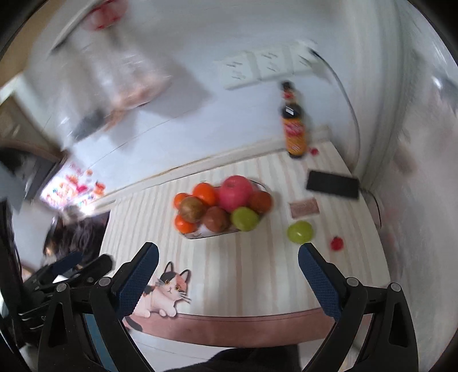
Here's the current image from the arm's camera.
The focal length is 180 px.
<question>Placing cropped thumbnails of the green apple located at column 244, row 219 and the black phone side by side in their original left-to-right order, which would be at the left end, the black phone or the green apple located at column 244, row 219?
1. the green apple
2. the black phone</question>
<answer>1</answer>
<question>Which is horizontally closer to the right edge of the image, the black phone or the red apple located at column 236, row 190?
1. the black phone
2. the red apple</question>
<answer>1</answer>
<question>Reading the picture as a north-up map, is the soy sauce bottle located at column 291, row 111 further north than the black phone?
1. yes
2. no</question>
<answer>1</answer>
<question>If someone viewed this photo upside down, would the soy sauce bottle located at column 291, row 111 look higher than the black phone to them?
1. no
2. yes</question>
<answer>1</answer>
